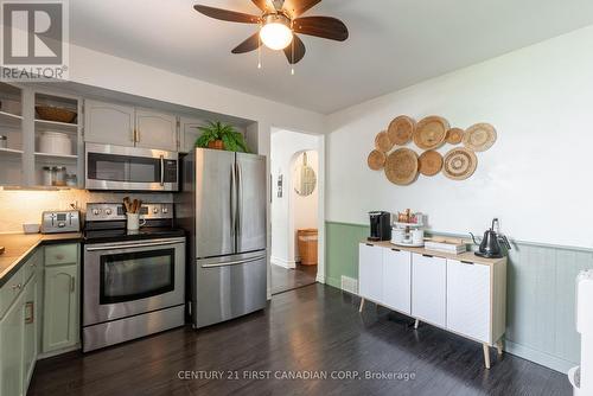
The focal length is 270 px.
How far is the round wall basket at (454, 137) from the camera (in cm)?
263.3
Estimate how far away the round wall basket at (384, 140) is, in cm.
327.7
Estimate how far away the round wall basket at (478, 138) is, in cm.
246.1
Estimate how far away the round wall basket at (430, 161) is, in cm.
282.6
